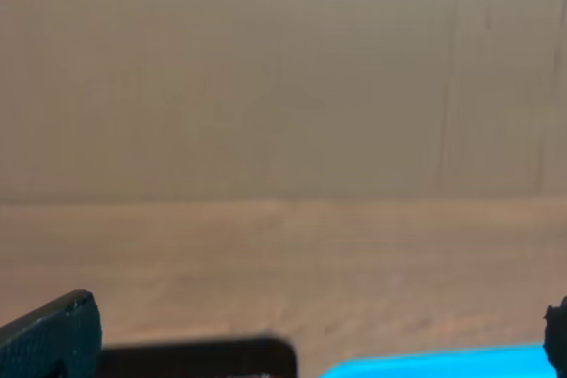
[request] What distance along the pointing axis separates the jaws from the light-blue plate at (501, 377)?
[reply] ~7.1 in
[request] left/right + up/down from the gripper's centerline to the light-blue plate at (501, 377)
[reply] right: 5.5 in and down: 9.9 in
